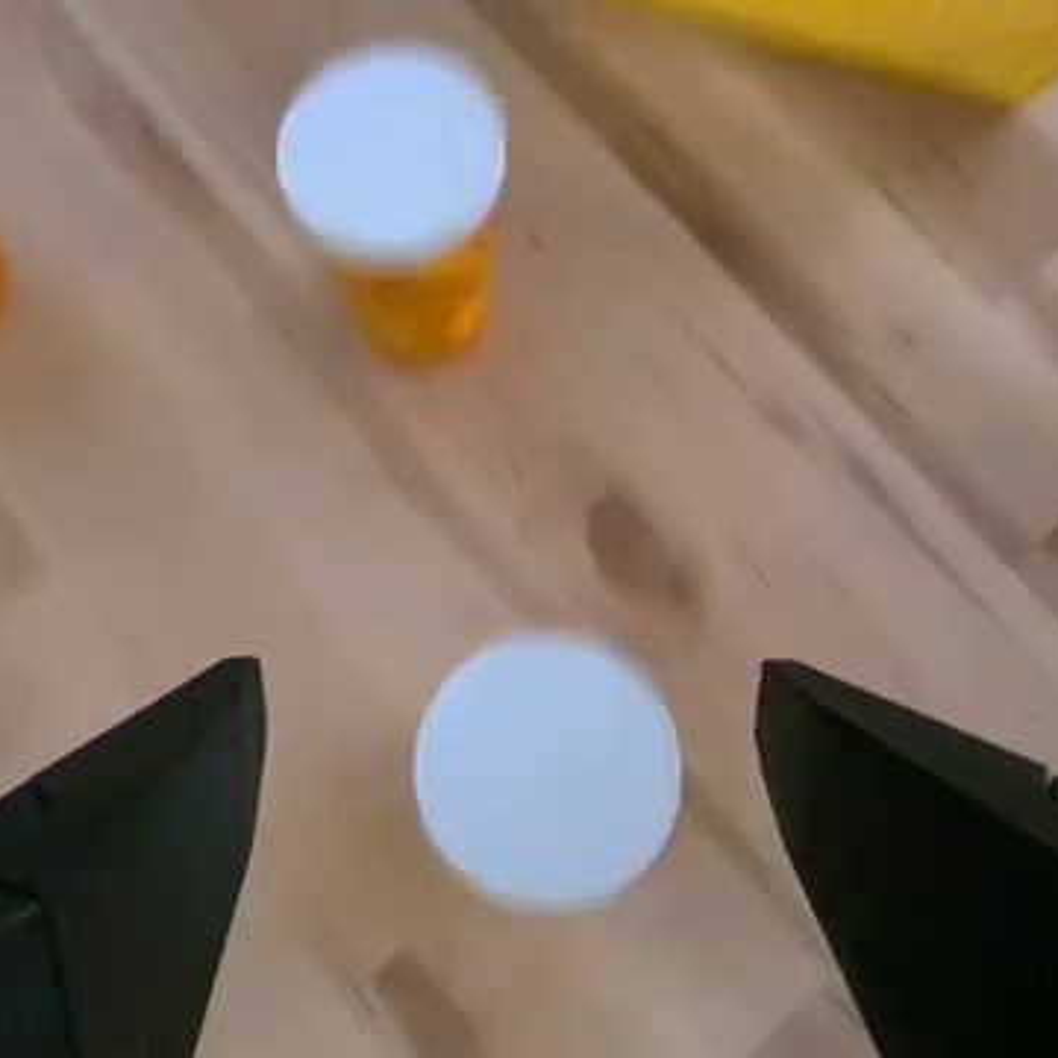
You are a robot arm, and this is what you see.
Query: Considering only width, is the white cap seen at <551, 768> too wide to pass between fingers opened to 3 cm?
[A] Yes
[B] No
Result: [A] Yes
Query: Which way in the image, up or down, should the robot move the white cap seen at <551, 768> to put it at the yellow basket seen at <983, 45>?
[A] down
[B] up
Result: [B] up
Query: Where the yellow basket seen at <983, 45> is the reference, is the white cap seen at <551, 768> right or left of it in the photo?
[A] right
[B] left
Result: [B] left
